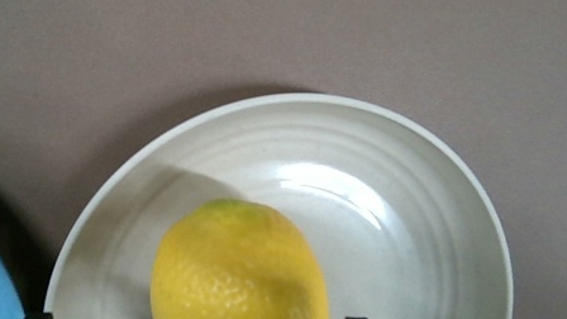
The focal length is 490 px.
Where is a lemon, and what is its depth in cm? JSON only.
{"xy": [239, 295], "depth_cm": 14.8}
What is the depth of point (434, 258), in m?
0.210
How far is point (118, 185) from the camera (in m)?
0.176
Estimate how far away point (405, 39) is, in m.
0.210
